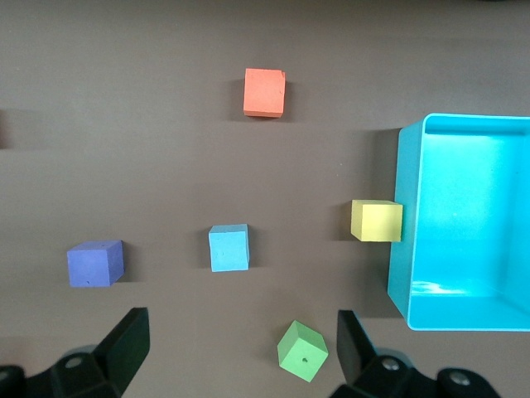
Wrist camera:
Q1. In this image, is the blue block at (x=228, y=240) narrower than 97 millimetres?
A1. yep

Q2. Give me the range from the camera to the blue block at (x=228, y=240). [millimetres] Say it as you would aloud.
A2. four hundred ninety-seven millimetres

